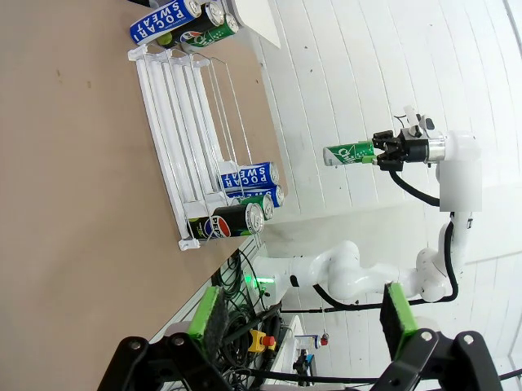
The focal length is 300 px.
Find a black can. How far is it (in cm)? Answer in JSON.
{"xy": [236, 220], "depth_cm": 48.9}
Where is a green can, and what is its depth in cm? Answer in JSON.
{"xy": [360, 152], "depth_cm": 70.8}
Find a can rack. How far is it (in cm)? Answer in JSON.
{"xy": [176, 99], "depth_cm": 55.6}
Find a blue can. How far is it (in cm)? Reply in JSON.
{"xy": [178, 12], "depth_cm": 41.1}
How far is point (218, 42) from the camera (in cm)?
76.8
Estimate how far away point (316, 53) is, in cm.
181.8
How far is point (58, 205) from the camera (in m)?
0.31
